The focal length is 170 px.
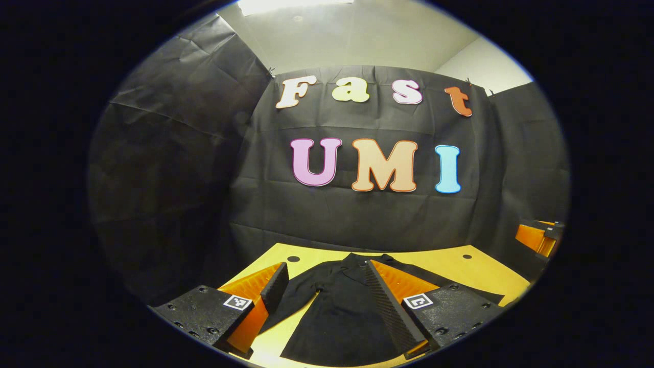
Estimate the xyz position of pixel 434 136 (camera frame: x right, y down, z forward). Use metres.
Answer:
(0.577, -0.305, 0.694)

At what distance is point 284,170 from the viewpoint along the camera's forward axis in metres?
0.891

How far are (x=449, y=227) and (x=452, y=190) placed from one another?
0.227m

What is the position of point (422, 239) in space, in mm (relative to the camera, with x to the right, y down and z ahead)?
(506, 324, 707)

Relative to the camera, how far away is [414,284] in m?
0.083

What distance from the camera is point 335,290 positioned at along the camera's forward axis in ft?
1.186

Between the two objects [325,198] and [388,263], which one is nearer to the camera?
[388,263]

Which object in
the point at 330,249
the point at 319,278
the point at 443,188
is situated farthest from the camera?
the point at 330,249

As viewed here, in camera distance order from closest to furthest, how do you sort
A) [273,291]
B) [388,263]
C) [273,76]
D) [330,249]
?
[273,291] → [388,263] → [330,249] → [273,76]

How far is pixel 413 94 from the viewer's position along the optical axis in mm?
729

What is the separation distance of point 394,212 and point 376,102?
0.701 metres

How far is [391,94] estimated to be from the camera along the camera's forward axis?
76.4 centimetres

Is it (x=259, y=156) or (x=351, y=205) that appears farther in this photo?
(x=259, y=156)

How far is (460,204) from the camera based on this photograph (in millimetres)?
634

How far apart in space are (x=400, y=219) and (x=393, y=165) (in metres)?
0.311

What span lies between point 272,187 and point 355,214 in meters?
0.501

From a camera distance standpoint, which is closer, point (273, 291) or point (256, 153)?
point (273, 291)

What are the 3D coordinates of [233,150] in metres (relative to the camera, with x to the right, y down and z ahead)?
(-0.553, -0.237, 0.815)

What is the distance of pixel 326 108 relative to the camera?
2.836ft

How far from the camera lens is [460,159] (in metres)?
0.636

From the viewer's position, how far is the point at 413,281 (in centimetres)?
8.7

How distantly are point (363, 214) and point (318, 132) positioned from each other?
0.560 m

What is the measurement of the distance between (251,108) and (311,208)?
0.848m
